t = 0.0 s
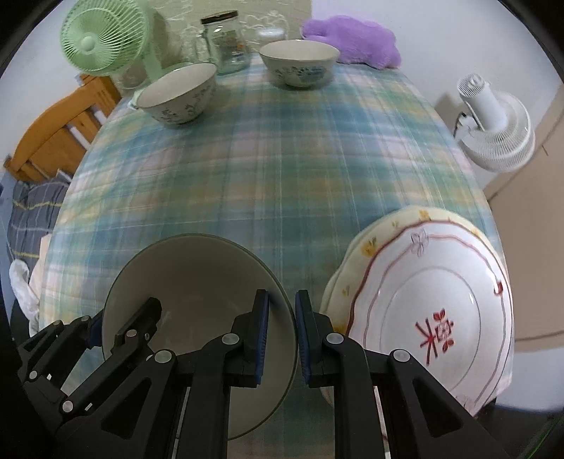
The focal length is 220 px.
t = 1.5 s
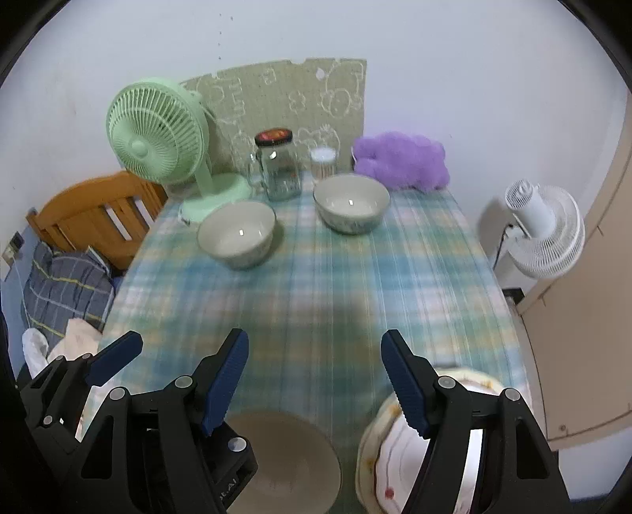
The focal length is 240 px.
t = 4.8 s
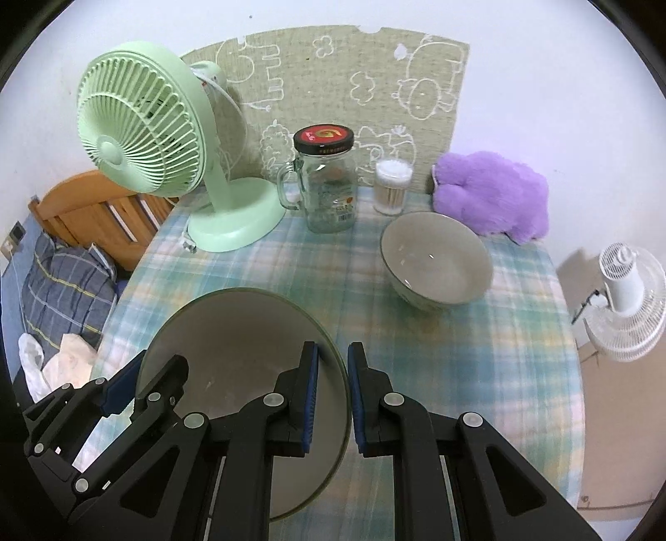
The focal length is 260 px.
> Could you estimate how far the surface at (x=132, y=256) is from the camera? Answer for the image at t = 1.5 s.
Around 30 inches.
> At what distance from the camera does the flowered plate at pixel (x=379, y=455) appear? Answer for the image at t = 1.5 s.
It's 7 inches away.
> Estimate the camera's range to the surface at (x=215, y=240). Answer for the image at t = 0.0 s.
About 5 inches from the camera.
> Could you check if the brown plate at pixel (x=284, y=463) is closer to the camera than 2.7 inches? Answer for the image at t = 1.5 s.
No
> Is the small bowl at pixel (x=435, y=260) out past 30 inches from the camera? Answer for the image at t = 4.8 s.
No
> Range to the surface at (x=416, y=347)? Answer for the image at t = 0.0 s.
Somewhere near 5 inches.
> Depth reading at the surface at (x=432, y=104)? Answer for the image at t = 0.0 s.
Estimated at 19 inches.
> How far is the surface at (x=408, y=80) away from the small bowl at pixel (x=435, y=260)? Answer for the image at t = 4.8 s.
My estimate is 10 inches.
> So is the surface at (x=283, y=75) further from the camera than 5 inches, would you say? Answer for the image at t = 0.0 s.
Yes
